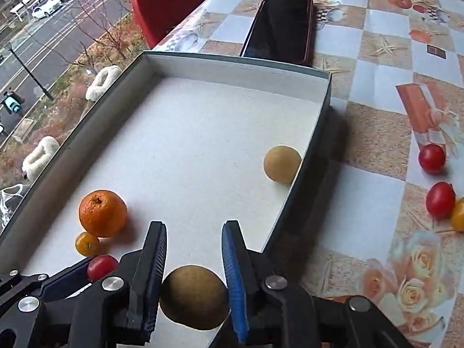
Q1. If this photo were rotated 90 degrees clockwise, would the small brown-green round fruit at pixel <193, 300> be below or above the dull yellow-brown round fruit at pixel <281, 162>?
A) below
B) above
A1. B) above

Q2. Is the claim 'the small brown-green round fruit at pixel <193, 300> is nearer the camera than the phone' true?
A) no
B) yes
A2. B) yes

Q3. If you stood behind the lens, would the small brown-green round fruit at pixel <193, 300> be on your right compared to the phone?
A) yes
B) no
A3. B) no

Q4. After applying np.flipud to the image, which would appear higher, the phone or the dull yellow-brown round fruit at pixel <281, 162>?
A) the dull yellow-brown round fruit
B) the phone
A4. A) the dull yellow-brown round fruit

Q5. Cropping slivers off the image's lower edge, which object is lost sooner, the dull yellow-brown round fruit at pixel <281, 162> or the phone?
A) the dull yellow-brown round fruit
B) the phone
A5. A) the dull yellow-brown round fruit

